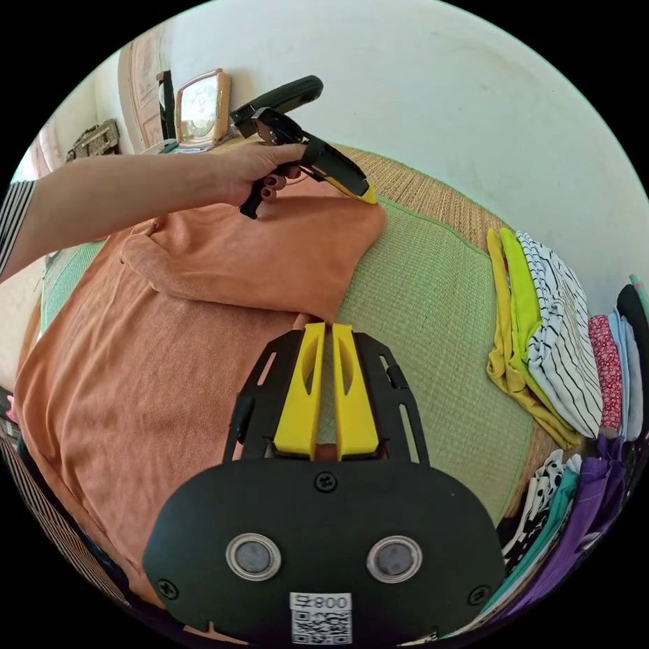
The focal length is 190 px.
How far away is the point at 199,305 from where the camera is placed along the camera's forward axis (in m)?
0.251

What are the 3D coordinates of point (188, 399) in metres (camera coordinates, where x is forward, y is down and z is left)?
(0.194, 0.090, 0.168)

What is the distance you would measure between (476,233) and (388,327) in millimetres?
431

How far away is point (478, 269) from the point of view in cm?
31.9

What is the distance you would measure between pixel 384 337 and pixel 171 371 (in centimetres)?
28.5

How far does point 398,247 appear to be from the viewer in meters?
0.322

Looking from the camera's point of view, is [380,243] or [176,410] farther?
[380,243]

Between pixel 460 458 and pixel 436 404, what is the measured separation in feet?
0.277

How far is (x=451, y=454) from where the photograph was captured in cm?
18.0

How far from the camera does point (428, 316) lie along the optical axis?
0.257 m

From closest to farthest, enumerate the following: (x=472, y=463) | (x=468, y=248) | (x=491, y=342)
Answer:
(x=472, y=463), (x=491, y=342), (x=468, y=248)

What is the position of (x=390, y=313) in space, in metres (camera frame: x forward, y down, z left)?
(0.258, -0.015, -0.091)

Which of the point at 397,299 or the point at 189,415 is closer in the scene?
the point at 189,415

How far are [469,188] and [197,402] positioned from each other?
888mm

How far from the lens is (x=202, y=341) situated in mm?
228

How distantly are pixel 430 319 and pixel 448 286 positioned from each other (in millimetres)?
84

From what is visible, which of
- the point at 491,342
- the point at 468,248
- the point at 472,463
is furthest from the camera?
the point at 468,248

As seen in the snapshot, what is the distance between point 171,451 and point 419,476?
0.880 ft

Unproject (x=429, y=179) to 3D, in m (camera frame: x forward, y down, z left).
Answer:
(0.484, -0.481, -0.344)

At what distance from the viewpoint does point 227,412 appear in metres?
0.194

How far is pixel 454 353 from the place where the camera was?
0.785 feet

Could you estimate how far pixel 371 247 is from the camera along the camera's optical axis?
316mm
